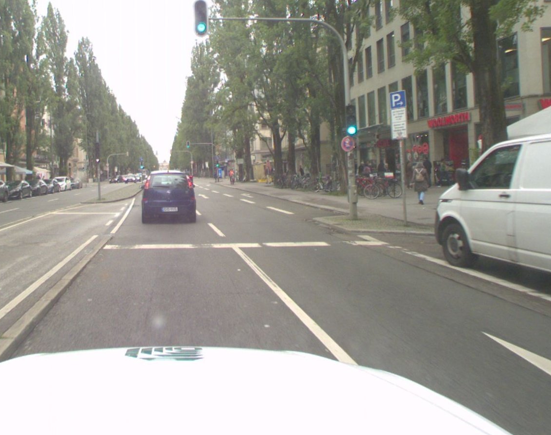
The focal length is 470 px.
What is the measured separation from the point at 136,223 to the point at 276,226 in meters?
4.11

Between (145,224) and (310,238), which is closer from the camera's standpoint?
(310,238)

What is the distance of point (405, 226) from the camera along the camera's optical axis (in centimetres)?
1284

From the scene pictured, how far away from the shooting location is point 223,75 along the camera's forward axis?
2582 inches

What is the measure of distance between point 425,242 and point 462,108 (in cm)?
2064

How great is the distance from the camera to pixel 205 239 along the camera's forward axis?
10523 millimetres

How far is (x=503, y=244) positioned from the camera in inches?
286

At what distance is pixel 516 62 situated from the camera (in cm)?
2656

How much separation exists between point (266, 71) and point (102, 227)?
24170 mm

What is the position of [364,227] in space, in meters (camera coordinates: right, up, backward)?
(1.93, -0.21, -12.23)

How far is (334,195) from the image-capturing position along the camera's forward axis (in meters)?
25.8

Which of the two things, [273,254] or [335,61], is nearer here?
[273,254]

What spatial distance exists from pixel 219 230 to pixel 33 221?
258 inches

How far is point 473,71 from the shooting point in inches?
629

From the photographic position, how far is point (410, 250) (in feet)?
31.7

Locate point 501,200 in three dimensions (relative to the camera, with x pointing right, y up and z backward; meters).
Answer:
(2.86, 0.27, -7.27)

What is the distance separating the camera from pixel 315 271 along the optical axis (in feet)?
24.8

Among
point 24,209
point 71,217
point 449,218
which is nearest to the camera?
point 449,218

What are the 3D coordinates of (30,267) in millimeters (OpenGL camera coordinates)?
(-3852, -824, -6862)

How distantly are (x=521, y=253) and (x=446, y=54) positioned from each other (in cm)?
963

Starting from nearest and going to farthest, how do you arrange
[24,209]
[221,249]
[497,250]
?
[497,250], [221,249], [24,209]

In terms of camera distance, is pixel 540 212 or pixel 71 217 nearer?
pixel 540 212

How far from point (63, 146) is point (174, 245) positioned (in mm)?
65750
